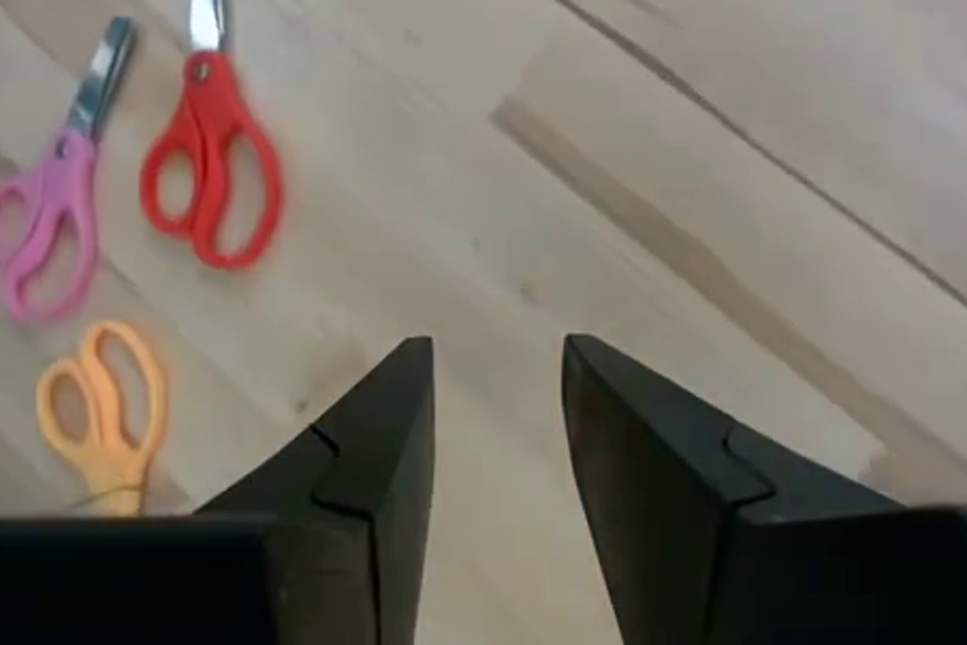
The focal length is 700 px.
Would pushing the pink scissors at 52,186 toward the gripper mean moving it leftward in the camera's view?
no
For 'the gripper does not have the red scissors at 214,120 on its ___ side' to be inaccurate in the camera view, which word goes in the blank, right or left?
left
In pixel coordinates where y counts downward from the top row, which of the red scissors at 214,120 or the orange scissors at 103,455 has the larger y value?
the orange scissors
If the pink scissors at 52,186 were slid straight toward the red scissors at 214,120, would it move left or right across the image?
right
